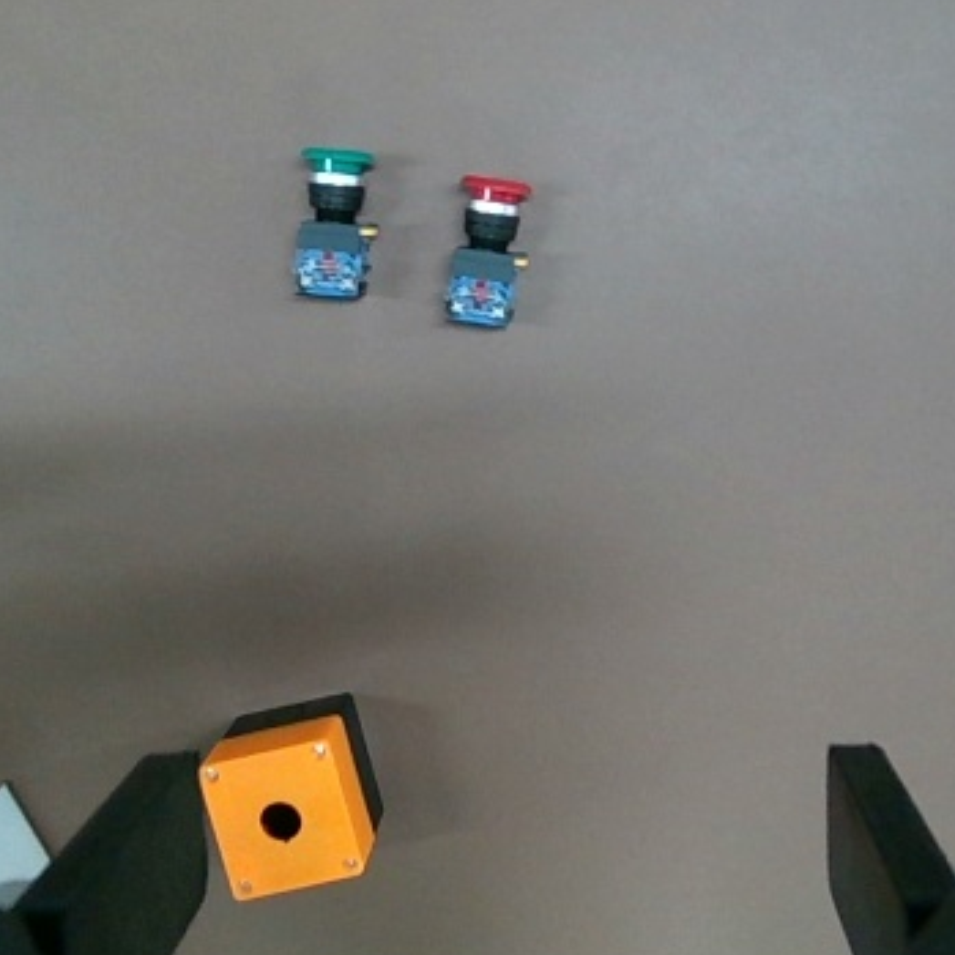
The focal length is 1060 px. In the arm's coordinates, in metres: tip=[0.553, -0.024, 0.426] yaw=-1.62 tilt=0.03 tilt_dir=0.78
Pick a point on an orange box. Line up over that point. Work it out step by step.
Orange box: pixel (291, 789)
Going straight down, the gripper lands at: (576, 413)
Gap right in the image ≈ -0.152 m
Gap up in the image ≈ -0.190 m
Image right, in the arm's axes = (cos(yaw), sin(yaw)) = (cos(-1.62), sin(-1.62)) = (-0.049, -0.999)
Image up, in the arm's axes = (-sin(yaw), cos(yaw)) = (0.999, -0.049)
Move = gap right · image right + gap up · image up = -0.152 · (-0.049, -0.999) + (-0.190) · (0.999, -0.049) = (-0.182, 0.161) m
Target = tip + move = (0.553, -0.024) + (-0.182, 0.161) = (0.371, 0.137) m
Distance to move = √((-0.182)² + 0.161²) = 0.243 m
Lined up to begin with (within 0.02 m)? 0.243 ≥ 0.02, so no
